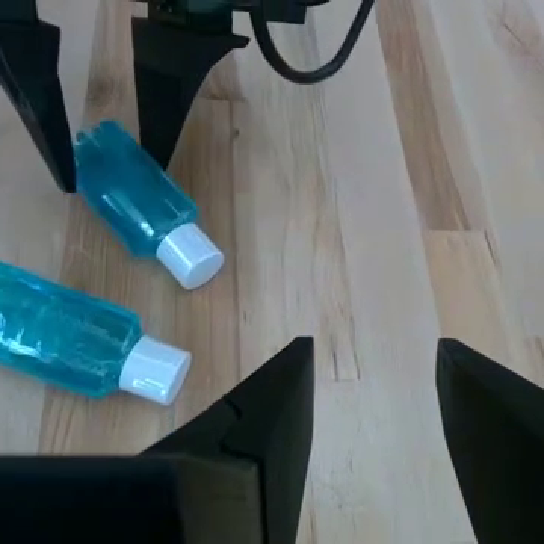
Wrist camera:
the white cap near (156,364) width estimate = 2.2 cm.
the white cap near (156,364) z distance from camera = 18.7 cm.
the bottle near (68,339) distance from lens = 18.5 cm.
